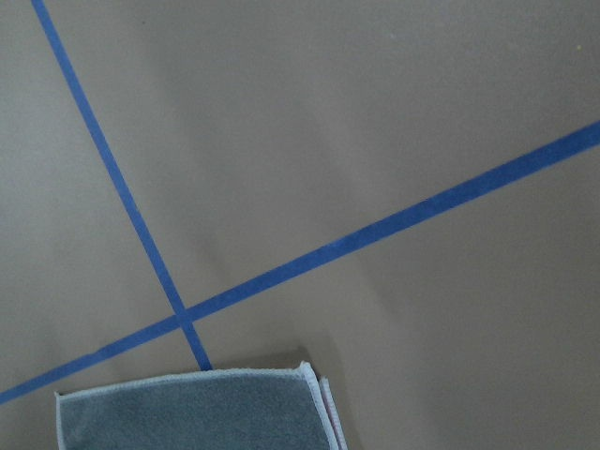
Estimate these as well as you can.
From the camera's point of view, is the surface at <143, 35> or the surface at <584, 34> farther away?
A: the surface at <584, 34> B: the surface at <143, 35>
B: the surface at <143, 35>
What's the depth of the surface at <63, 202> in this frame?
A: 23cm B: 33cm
B: 33cm
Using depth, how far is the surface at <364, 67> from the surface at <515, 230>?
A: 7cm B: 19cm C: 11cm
C: 11cm
